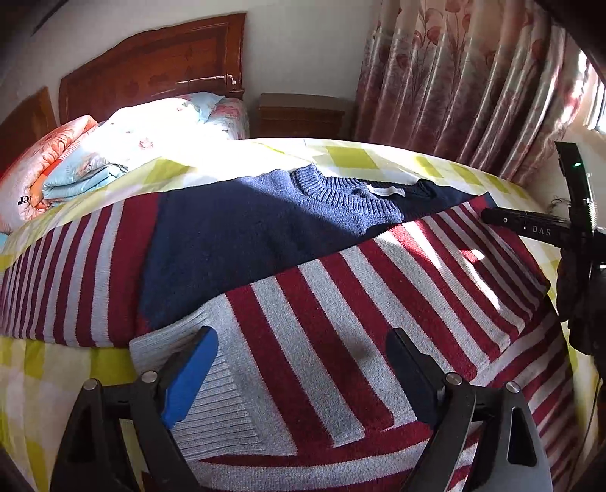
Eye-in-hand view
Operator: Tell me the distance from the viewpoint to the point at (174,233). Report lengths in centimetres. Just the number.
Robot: 16.0
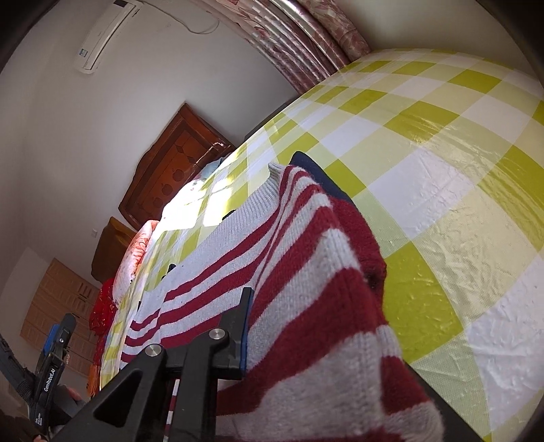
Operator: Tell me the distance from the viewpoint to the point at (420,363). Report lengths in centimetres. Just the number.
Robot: 8.0
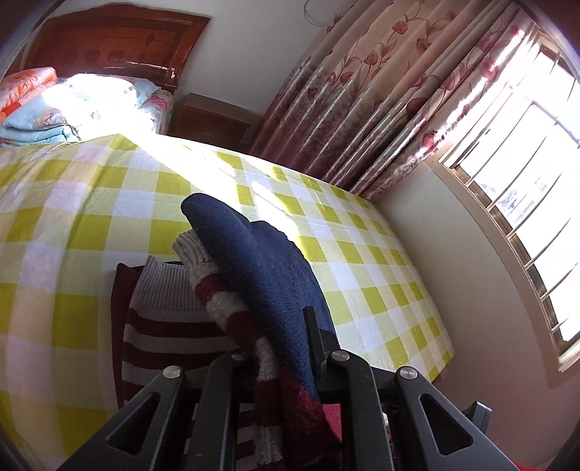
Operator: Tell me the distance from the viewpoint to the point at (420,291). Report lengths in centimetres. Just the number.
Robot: 54.4
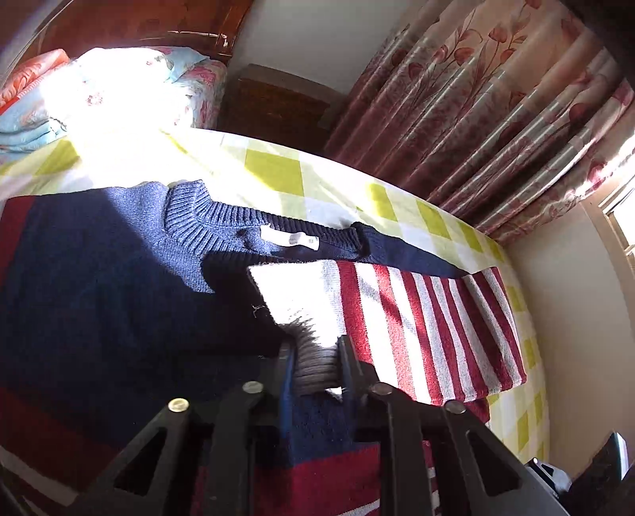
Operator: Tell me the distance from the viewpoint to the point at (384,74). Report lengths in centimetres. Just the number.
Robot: 84.3
